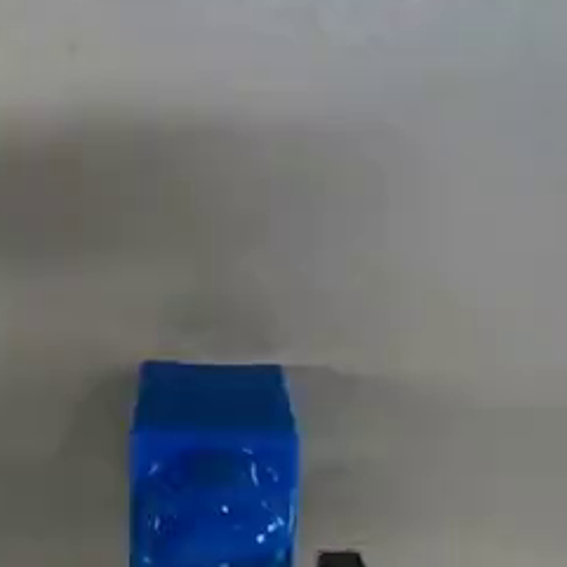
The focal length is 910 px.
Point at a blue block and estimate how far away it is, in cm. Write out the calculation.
Pixel: (210, 490)
Edges: (130, 492), (299, 492)
Size in the image = 299 - 130 = 169 px
True size ≈ 3.0 cm
Distance = focal length × true size / size in the image = 910 × 3.0 / 169 = 16.2 cm
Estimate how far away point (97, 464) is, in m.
0.204
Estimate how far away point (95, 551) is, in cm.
20.9
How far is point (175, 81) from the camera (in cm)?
18.4
